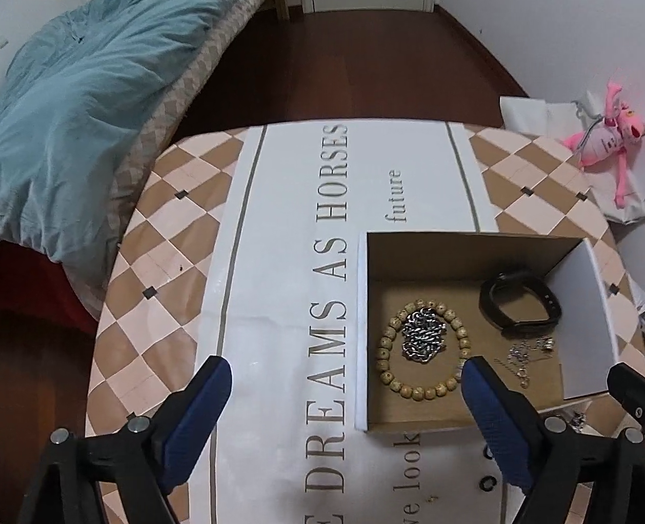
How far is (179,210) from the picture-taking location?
0.316m

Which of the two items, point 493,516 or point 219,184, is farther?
point 219,184

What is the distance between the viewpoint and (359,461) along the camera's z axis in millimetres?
191

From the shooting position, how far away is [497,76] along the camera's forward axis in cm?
115.9

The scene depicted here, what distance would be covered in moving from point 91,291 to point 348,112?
1.023 meters

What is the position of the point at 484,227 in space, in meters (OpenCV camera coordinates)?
(0.154, -0.034, 0.270)

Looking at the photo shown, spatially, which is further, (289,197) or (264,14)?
(264,14)

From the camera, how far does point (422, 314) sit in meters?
0.232

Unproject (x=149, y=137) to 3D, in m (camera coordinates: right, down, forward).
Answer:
(-0.284, -0.202, 0.429)

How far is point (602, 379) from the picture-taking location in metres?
0.142

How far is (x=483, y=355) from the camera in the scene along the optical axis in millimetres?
215

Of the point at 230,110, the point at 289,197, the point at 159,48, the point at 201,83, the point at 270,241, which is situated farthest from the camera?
the point at 230,110

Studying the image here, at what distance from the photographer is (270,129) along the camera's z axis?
14.33 inches

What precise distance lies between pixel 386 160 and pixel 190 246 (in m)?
0.221

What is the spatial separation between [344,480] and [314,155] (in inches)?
12.27

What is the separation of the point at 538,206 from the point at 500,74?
4.375 feet

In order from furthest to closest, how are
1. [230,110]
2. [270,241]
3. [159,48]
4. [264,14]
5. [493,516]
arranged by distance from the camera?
[264,14], [230,110], [159,48], [270,241], [493,516]

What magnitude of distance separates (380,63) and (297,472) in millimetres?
1549

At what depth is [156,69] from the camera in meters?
0.401

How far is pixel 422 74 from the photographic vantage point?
3.900ft

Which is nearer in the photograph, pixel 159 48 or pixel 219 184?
pixel 219 184

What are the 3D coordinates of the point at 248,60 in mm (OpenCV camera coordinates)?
(-406, -1057, 1382)

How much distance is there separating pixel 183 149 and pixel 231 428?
1.101 ft
